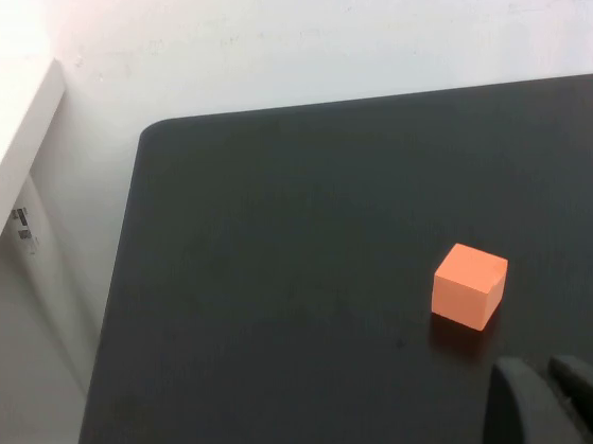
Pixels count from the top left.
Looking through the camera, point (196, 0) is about 24.1 inches away.
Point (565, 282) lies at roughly 17.9 inches from the camera.
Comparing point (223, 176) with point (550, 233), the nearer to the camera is point (550, 233).
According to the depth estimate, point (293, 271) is 19.0 inches from the camera.
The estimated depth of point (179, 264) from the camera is 19.7 inches.
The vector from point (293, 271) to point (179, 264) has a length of 3.5 inches.
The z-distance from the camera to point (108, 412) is 15.7 inches.
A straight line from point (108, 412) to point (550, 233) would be 13.4 inches long.
